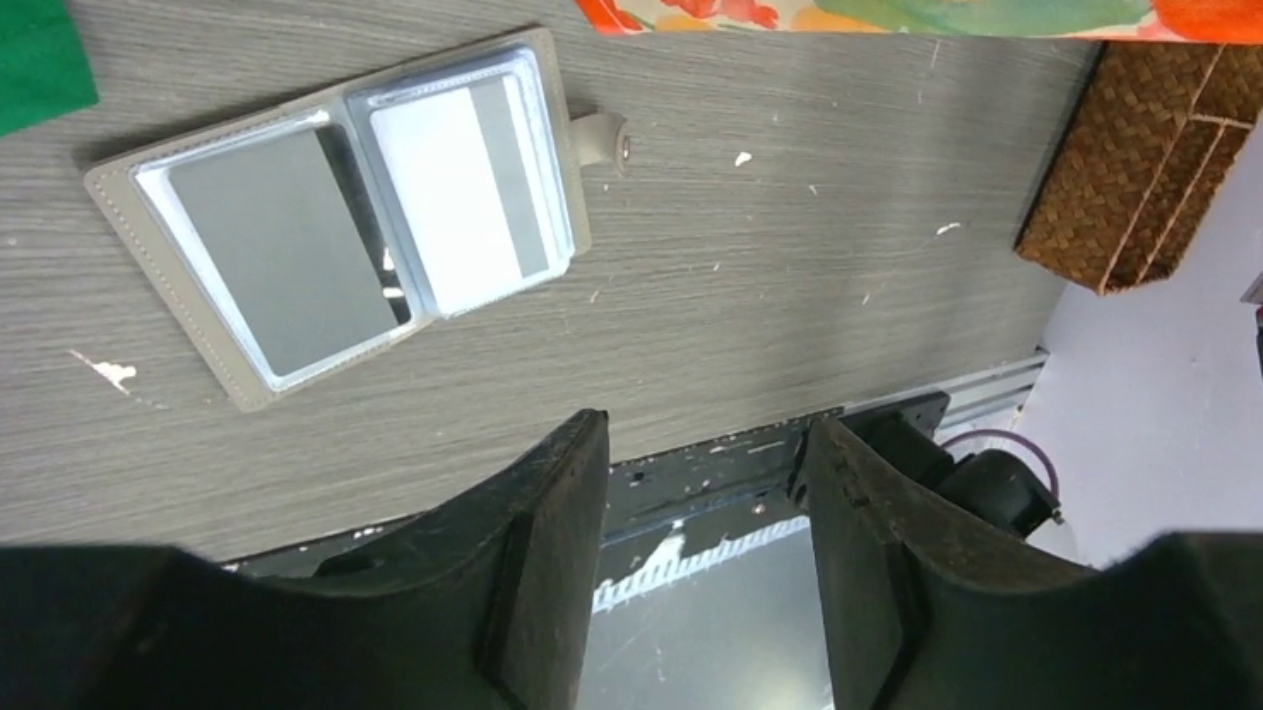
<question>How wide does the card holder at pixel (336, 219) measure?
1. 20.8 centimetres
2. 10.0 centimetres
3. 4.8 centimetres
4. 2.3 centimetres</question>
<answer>2</answer>
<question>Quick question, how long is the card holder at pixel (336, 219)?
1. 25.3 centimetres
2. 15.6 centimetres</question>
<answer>2</answer>
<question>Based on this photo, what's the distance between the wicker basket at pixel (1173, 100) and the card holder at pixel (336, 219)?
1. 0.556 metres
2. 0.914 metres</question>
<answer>1</answer>
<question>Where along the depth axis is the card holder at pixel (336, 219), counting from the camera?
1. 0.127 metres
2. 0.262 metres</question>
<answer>2</answer>
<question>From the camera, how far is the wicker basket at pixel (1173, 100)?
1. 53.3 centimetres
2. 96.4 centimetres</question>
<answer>1</answer>
